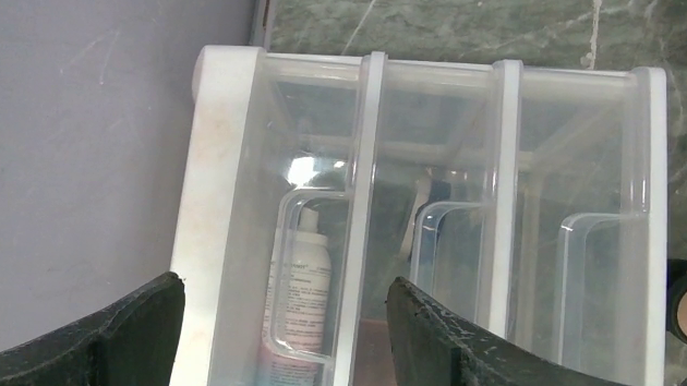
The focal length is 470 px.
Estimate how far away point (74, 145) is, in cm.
22.1
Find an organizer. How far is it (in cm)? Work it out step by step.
Position in the image: (479, 170)
Edge pixels: (173, 264), (664, 284)
Apparent span = √((664 − 173)² + (284 − 264)²) = 491 px
True span ≈ 22.3 cm
Distance = focal length × true span ÷ apparent span = 470 × 22.3 ÷ 491 = 21.3 cm
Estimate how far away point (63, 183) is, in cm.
21.8
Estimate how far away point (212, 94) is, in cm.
24.4
